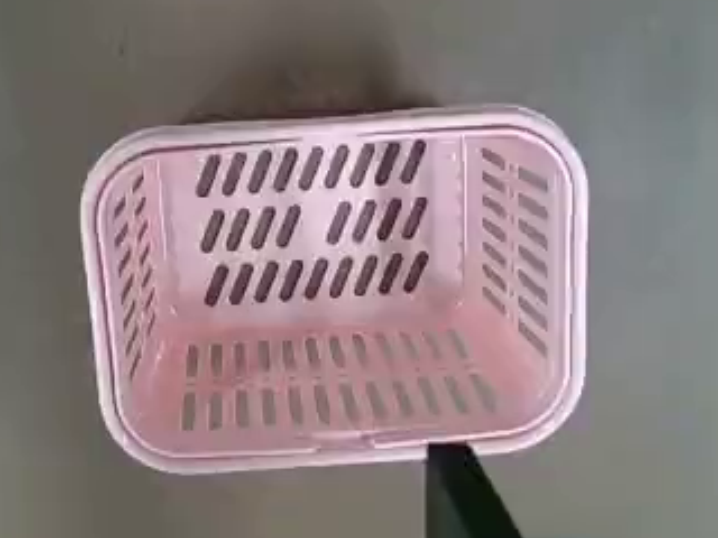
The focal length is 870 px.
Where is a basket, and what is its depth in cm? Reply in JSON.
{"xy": [333, 290], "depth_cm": 62.7}
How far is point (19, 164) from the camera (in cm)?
61.3
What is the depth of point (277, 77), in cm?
60.0
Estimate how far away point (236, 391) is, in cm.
55.1
